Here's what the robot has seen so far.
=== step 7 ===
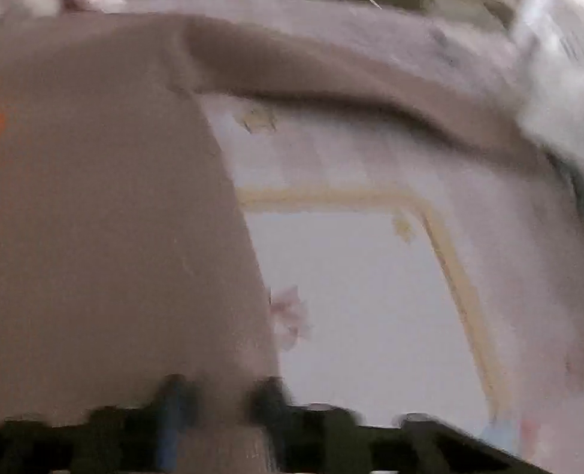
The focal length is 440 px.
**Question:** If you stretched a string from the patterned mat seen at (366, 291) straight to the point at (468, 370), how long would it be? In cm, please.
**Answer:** Close to 6.0 centimeters.

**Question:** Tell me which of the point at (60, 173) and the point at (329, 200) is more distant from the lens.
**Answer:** That's the point at (329, 200).

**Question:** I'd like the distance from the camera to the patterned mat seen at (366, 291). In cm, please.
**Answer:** Maybe 20.0 centimeters.

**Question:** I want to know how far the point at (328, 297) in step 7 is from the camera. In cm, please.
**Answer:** Roughly 19.4 centimeters from the viewpoint.

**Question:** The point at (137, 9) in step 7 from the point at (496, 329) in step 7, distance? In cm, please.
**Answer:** Around 36.3 centimeters.

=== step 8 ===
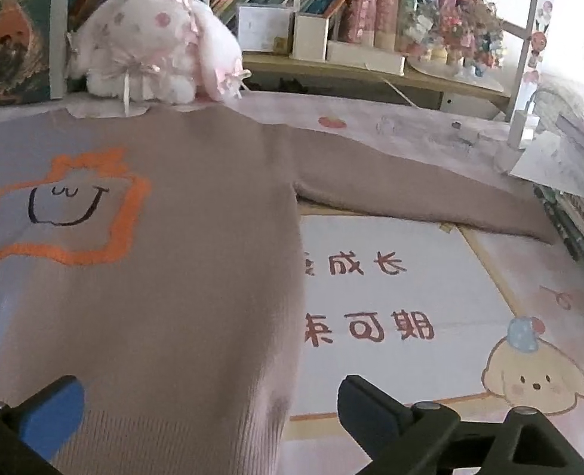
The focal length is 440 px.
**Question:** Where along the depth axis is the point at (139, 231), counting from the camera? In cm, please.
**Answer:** 31.4 centimeters or so.

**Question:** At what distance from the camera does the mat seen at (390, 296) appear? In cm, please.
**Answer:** It's roughly 30.9 centimeters from the lens.

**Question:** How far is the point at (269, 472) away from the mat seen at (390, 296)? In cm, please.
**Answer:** It's about 15.8 centimeters.

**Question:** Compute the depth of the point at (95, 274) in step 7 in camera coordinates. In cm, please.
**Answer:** 15.3 centimeters or so.

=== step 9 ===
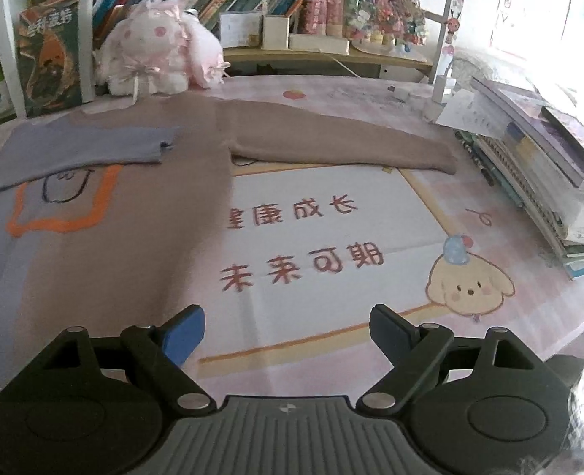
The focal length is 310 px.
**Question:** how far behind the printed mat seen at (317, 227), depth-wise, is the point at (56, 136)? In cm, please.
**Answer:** Looks like 7.0 centimeters.

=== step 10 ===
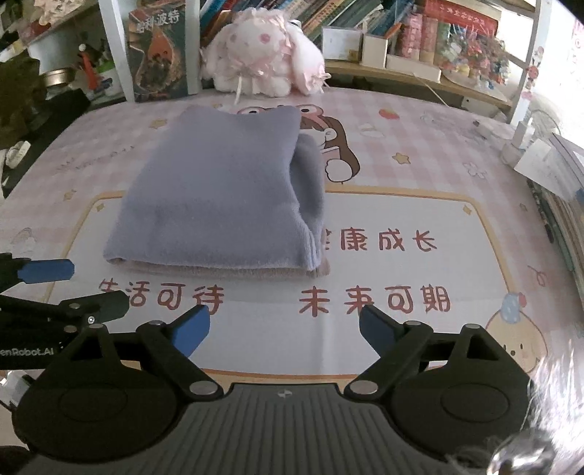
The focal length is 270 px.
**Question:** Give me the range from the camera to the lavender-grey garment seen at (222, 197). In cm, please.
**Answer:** It's about 21.0 centimeters away.

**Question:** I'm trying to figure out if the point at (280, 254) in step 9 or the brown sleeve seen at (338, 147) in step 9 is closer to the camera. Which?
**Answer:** That's the point at (280, 254) in step 9.

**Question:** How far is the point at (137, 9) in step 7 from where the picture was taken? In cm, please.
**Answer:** That's 34.1 centimeters.

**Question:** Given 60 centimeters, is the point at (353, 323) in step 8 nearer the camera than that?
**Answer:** yes

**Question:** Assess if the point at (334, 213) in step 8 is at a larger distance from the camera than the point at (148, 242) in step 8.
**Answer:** yes

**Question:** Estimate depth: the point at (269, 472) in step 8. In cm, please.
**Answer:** It's roughly 19.0 centimeters from the lens.

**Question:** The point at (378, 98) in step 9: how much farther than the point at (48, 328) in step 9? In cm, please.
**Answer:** Estimated 32.7 centimeters.

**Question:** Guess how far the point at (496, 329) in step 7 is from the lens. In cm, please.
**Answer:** Roughly 20.3 centimeters.

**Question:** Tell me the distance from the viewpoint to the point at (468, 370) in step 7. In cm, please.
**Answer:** It's 18.5 centimeters away.

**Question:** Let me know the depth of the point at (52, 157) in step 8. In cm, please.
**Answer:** Somewhere near 39.6 centimeters.

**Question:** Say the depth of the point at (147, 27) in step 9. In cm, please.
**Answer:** Roughly 37.4 centimeters.

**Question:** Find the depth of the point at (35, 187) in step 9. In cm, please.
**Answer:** About 26.9 centimeters.

